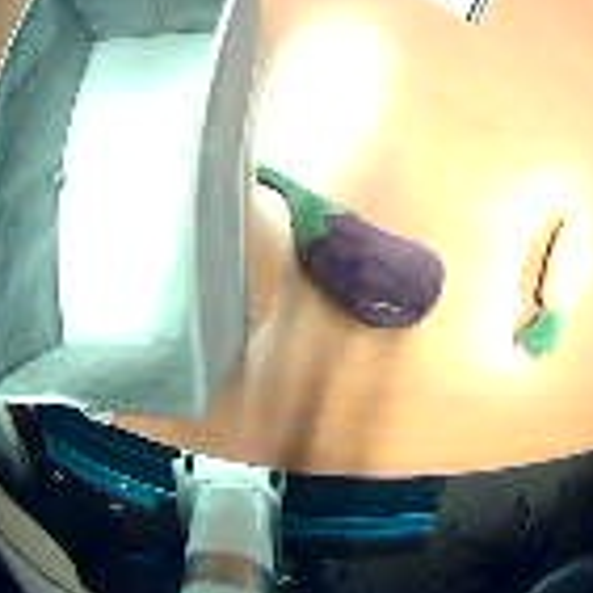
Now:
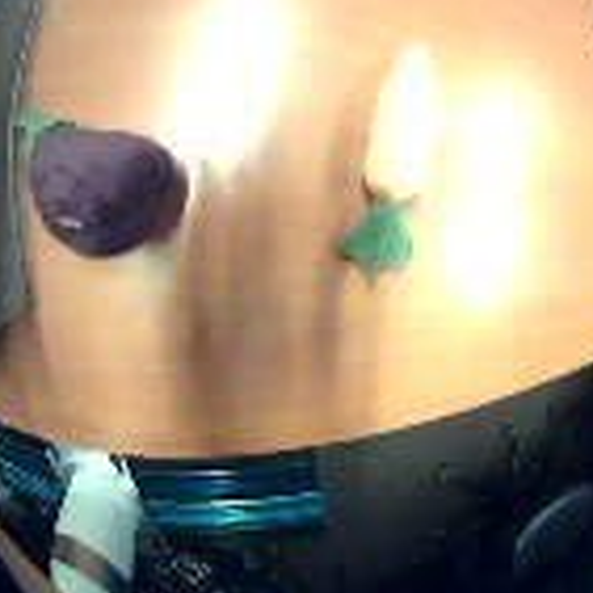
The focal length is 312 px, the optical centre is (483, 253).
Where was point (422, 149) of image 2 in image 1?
[583, 283]
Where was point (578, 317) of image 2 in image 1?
out of view
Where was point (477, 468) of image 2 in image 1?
[487, 531]
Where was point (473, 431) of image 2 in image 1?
[492, 494]
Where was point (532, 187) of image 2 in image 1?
out of view
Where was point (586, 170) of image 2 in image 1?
out of view
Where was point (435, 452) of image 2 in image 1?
[455, 508]
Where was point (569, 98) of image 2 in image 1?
out of view
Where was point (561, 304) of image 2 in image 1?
out of view
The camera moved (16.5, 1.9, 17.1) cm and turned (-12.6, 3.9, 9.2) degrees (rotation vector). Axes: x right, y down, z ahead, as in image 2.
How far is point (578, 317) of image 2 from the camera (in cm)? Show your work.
Same point in image 1: out of view, so can't triangulate
Depth ≈ 52.5 cm
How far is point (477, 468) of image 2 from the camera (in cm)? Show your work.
Same point in image 1: (487, 531)
Lens distortion: too large to triangulate
Depth ≈ 140.2 cm
